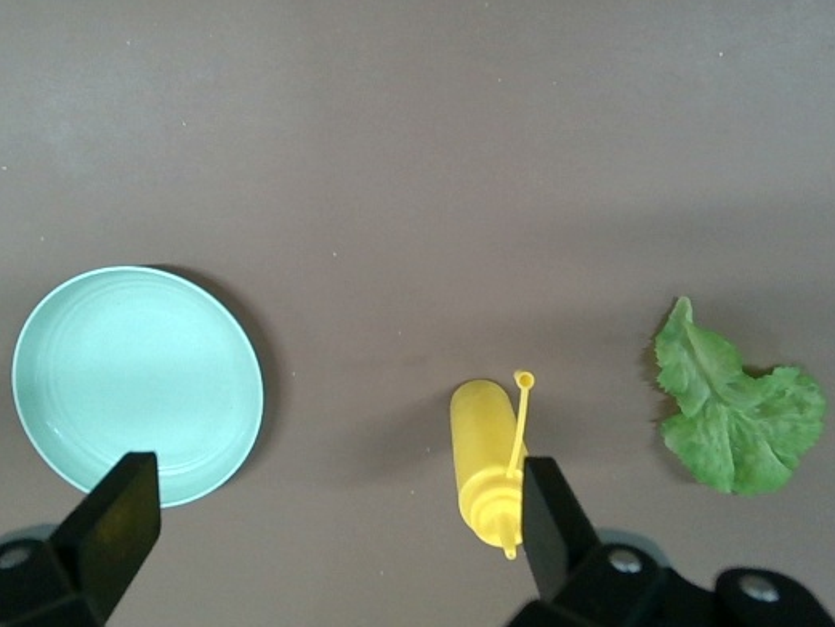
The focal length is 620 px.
lettuce leaf pixel:
<736, 411>
